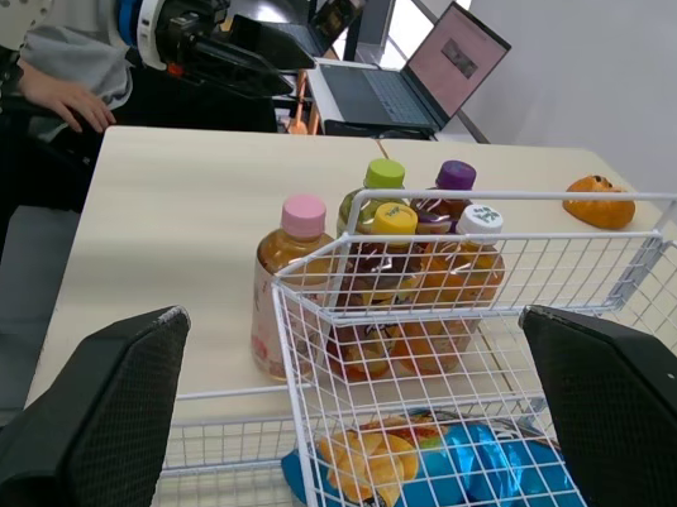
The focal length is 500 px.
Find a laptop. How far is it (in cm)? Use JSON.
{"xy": [418, 96], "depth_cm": 118.1}
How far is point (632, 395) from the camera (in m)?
0.069
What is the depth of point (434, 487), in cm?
25.4
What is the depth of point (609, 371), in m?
0.074
